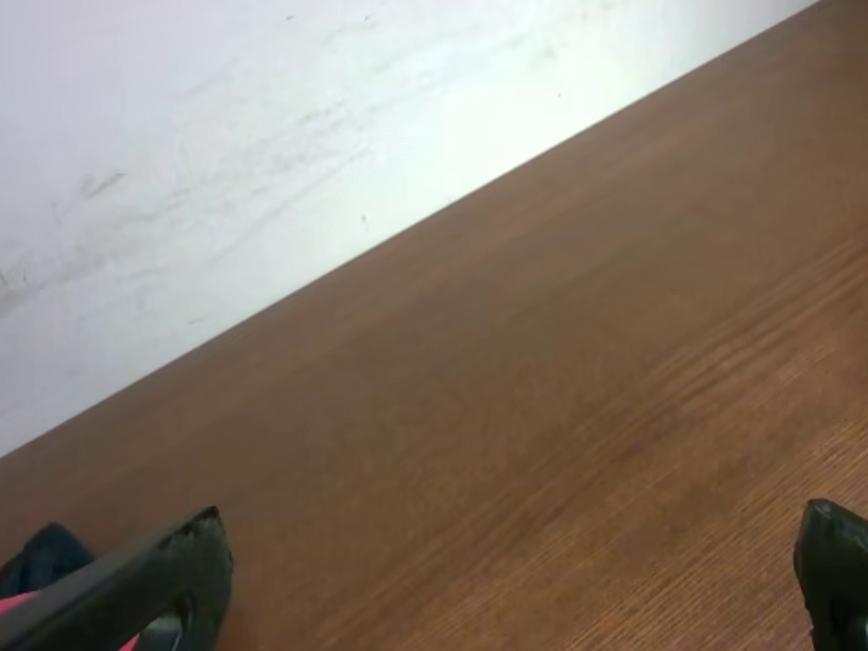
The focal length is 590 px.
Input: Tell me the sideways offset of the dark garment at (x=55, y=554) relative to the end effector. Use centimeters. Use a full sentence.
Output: To line the gripper up with the dark garment at (x=55, y=554), it needs to move 26.9 centimeters left.
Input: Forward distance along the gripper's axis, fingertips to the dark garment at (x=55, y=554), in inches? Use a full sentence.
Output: The gripper's remaining advance to be level with the dark garment at (x=55, y=554) is 6.9 inches.
